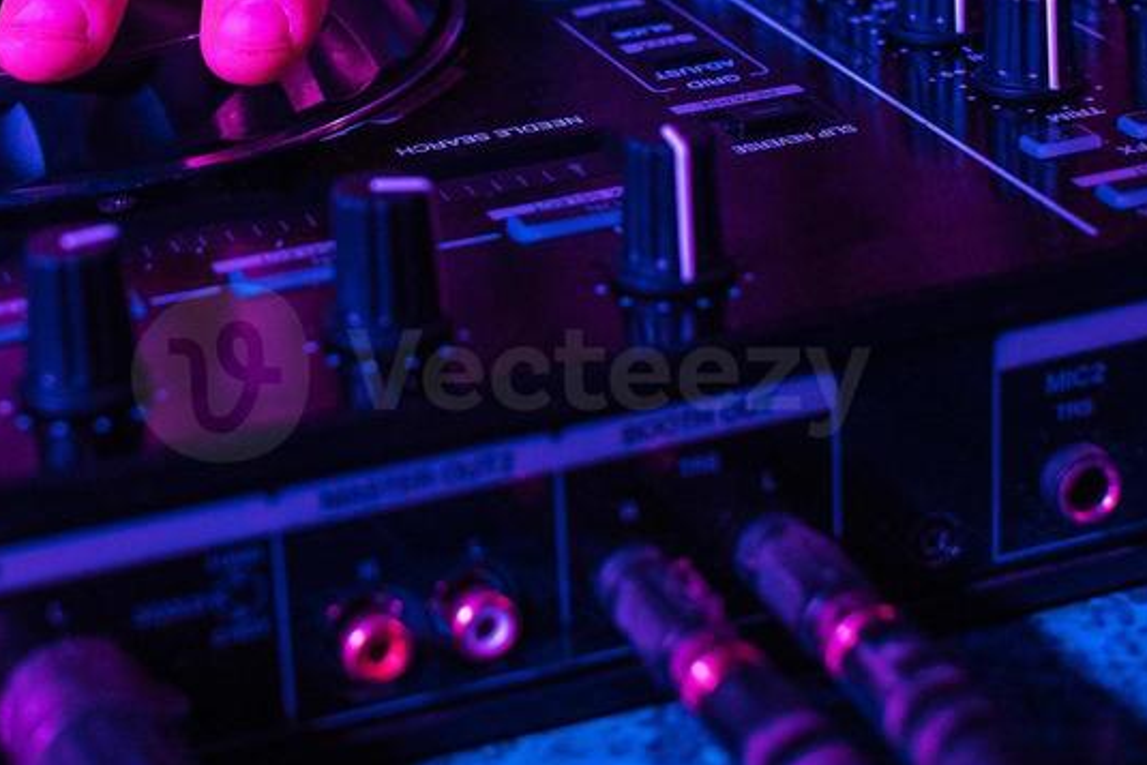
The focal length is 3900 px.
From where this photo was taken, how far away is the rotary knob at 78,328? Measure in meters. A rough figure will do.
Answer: 0.54 m
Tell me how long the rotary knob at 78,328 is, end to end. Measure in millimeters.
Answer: 28 mm
